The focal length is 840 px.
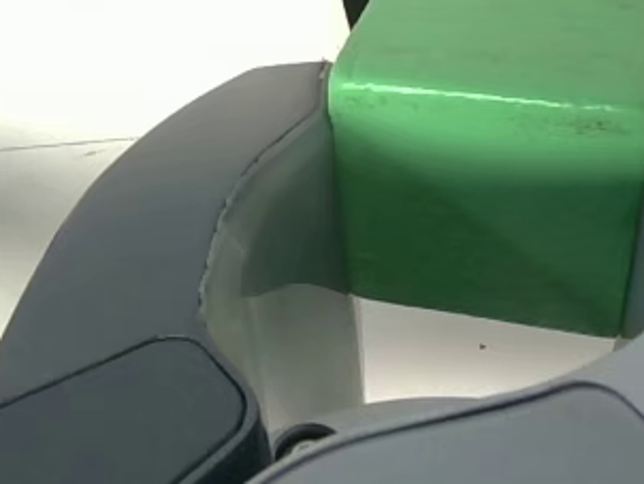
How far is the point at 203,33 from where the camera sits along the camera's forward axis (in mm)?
249

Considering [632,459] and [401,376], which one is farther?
[401,376]

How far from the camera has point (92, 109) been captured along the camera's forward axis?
0.916 feet

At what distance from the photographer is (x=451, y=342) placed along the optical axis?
1.051 ft

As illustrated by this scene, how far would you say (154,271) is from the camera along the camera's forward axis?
8.3cm

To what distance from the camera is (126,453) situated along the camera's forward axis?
0.225 feet

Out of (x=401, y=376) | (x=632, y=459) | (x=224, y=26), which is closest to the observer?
(x=632, y=459)

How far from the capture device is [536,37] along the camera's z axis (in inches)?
4.07

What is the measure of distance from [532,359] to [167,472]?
26.9 cm

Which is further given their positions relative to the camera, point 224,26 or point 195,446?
point 224,26

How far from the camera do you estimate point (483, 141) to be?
9.9 cm

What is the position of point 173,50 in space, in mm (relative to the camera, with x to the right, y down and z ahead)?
(-46, -60, 256)

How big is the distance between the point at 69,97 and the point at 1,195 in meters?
0.062

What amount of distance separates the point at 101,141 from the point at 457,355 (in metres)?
0.154

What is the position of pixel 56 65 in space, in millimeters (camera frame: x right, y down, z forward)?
(-87, -58, 270)

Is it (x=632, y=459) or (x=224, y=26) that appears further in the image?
(x=224, y=26)

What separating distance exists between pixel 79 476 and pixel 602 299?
70 millimetres

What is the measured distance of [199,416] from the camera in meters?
0.070

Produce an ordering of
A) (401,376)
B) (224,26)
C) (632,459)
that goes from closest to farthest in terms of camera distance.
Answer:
(632,459)
(224,26)
(401,376)

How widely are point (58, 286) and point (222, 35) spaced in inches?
7.00

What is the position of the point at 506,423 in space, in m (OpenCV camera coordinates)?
(0.013, 0.013, 0.062)

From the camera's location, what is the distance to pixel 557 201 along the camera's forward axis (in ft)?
0.331

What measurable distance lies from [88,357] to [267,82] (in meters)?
0.048
